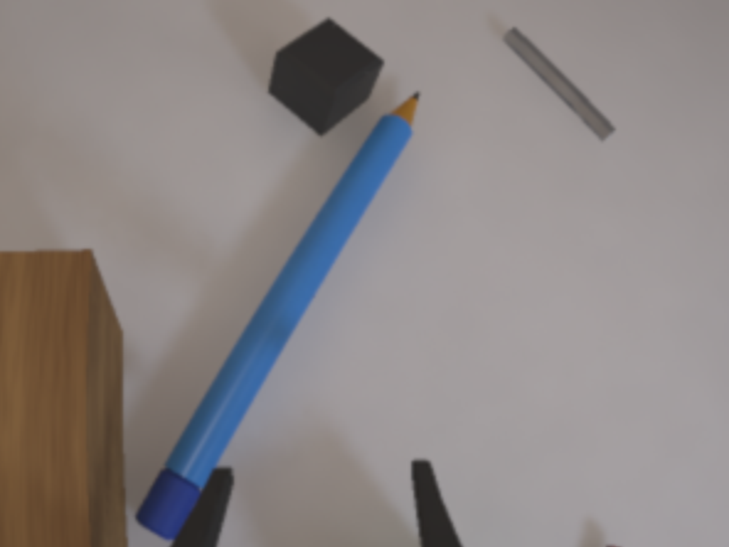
Question: Of pixel (456,99) and pixel (693,508), is the latter farther from the camera?
A. No
B. Yes
Answer: A. No

Question: Let me know the depth of the pen at pixel (272,328).
A. 139 millimetres
B. 30 millimetres
C. 65 millimetres
D. 298 millimetres
Answer: A. 139 millimetres

Question: Please tell me the depth of pixel (592,461) as seen from the camera.
A. 328 millimetres
B. 156 millimetres
C. 74 millimetres
Answer: B. 156 millimetres

